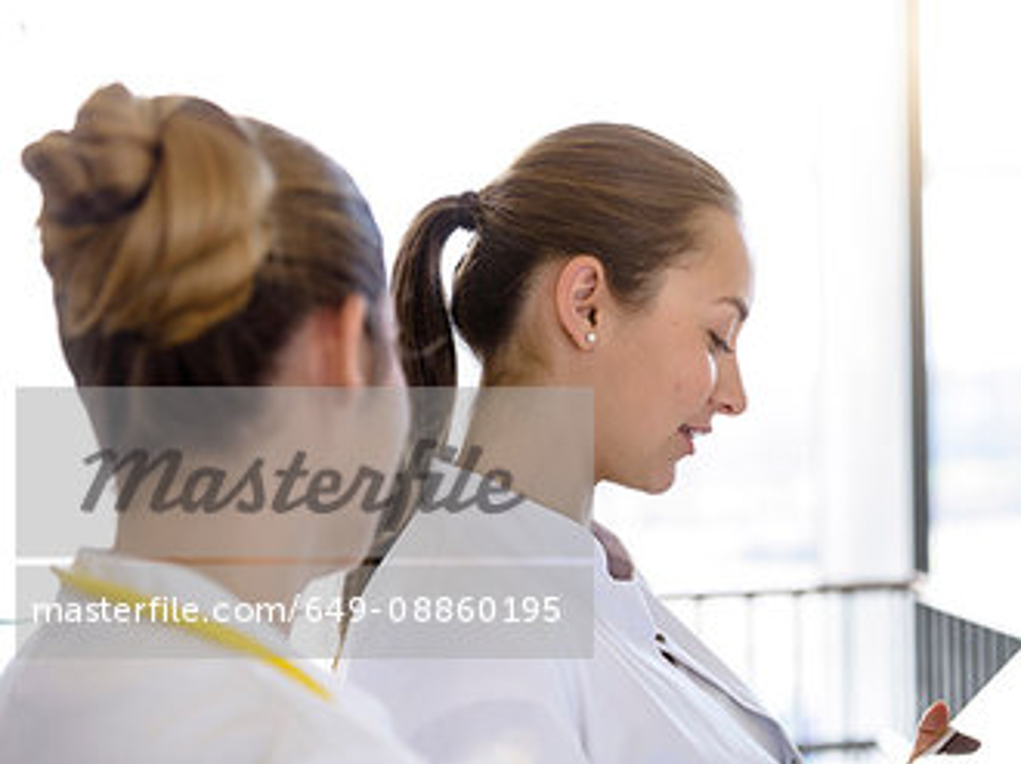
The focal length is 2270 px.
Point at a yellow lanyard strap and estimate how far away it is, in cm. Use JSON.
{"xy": [190, 626], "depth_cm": 104.3}
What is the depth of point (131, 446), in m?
1.107
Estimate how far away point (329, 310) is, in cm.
109.8
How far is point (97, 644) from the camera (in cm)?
104.8
